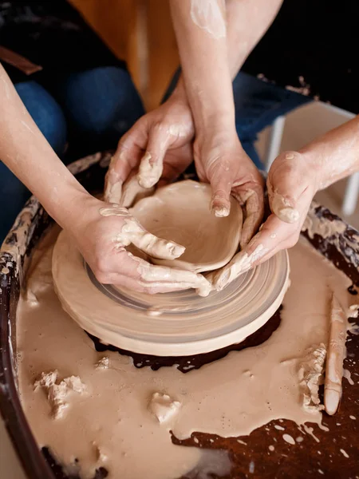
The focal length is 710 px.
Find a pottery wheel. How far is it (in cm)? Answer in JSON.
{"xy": [167, 310], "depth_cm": 86.1}
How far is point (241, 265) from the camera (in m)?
0.86
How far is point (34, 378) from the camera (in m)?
0.83
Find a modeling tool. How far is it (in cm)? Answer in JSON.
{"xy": [335, 358], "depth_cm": 84.9}
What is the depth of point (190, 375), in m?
0.84
